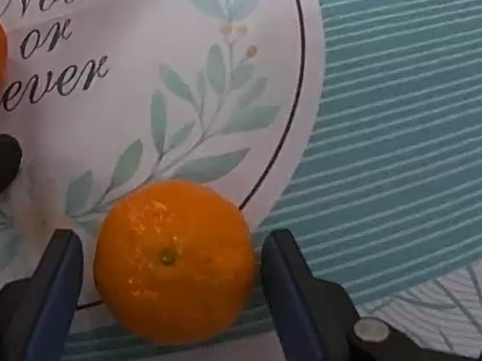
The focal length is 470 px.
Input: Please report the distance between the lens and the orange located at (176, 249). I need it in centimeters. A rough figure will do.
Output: 10 cm
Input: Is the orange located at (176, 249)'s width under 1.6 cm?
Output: No
